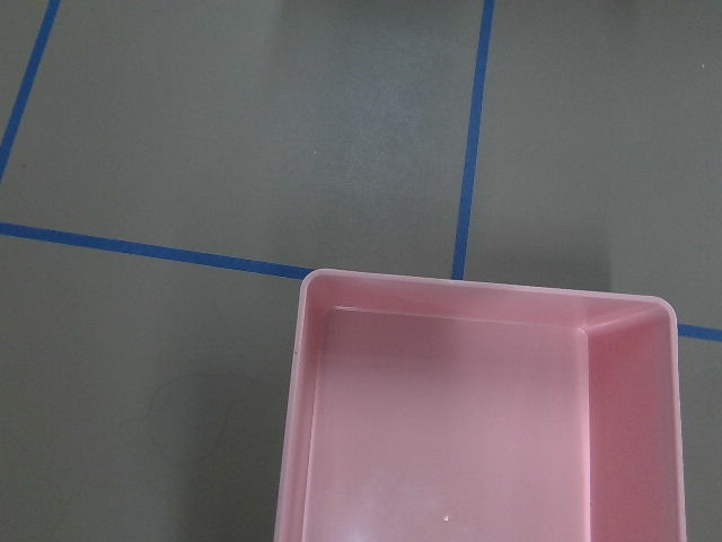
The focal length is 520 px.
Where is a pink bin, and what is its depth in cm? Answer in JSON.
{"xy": [463, 411], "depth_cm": 42.1}
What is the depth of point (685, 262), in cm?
45.6
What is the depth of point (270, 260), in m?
0.44
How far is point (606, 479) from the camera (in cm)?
39.5
